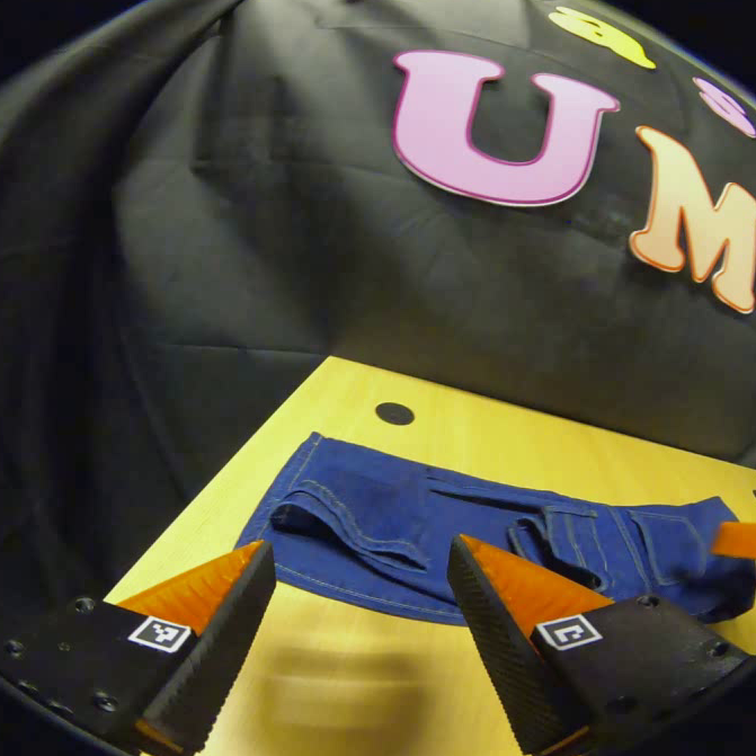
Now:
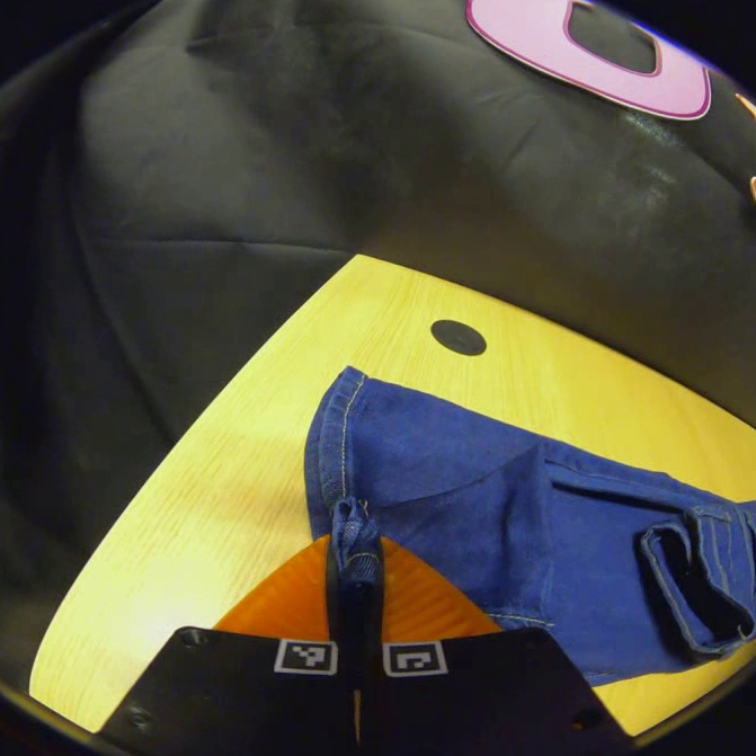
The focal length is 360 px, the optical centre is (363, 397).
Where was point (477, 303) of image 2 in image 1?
[415, 388]
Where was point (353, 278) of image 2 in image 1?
[324, 376]
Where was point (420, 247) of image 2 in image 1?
[371, 349]
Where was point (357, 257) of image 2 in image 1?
[329, 358]
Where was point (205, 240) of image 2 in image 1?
[218, 347]
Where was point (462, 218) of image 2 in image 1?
[398, 325]
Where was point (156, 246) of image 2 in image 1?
[181, 348]
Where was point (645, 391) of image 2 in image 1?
[560, 437]
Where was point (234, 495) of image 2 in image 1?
[246, 499]
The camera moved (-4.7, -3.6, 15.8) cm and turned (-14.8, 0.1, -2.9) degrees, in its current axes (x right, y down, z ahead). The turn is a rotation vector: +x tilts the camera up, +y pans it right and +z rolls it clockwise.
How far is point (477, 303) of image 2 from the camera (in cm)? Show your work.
Match in image 1: (415, 388)
Lens distortion: too large to triangulate
Estimated depth: about 40.0 cm
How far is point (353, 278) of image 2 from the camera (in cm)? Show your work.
Match in image 1: (324, 376)
Lens distortion: too large to triangulate
Estimated depth: about 37.4 cm
